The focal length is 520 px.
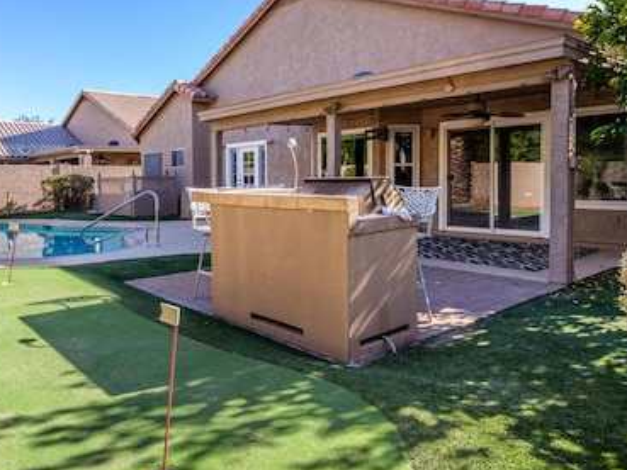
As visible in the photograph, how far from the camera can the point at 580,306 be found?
23.1ft

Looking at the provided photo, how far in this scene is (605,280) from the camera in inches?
331

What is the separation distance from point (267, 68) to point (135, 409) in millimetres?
14125

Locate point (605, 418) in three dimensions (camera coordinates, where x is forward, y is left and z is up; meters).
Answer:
(3.87, -1.93, -1.21)

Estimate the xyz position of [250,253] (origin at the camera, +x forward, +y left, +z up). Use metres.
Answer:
(5.72, 0.72, -0.20)

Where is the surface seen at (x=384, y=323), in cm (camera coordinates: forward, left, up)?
(520, -66, -83)

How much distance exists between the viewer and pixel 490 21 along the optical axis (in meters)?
10.8

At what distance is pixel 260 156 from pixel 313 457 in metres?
14.4

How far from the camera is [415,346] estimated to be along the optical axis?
5451 millimetres

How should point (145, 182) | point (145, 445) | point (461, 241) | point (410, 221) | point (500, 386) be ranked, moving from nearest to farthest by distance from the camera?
1. point (145, 445)
2. point (500, 386)
3. point (410, 221)
4. point (461, 241)
5. point (145, 182)

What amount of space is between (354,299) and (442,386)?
1010 millimetres

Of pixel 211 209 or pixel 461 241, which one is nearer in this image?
pixel 211 209

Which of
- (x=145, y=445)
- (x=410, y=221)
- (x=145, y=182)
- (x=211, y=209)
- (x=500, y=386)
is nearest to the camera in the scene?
(x=145, y=445)

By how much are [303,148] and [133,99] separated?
21712mm

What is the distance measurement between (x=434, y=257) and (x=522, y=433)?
23.4 feet

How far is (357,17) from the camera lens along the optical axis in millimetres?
13319

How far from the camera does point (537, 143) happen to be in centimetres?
1230

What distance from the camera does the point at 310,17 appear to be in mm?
14616

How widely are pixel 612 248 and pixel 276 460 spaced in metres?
10.4

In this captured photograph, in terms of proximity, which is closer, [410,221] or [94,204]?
[410,221]

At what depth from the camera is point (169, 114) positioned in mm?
20000

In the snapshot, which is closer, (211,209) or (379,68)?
(211,209)

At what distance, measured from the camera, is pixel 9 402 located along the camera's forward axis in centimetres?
367
